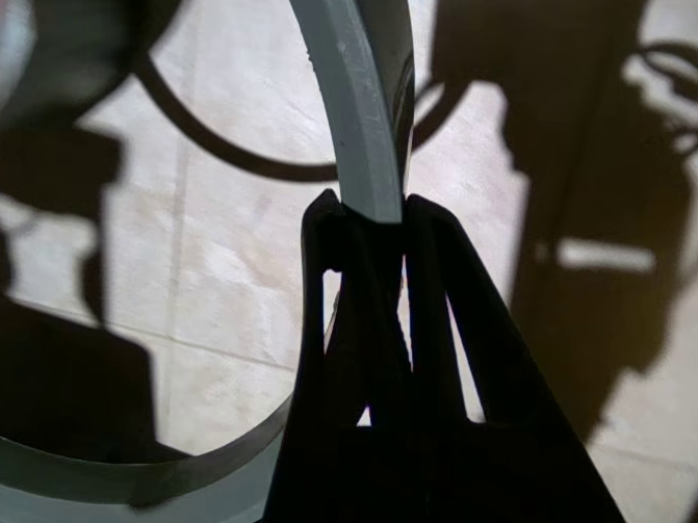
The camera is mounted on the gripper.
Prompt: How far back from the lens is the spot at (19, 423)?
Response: 69.7 cm.

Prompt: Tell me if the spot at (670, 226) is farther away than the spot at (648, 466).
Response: No.

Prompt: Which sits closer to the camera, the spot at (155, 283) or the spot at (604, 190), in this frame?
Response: The spot at (604, 190).

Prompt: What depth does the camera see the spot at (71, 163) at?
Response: 57.1 cm.

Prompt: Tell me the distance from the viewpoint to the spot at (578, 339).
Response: 53.9 cm.

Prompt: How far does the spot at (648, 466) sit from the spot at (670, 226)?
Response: 21.3 cm.

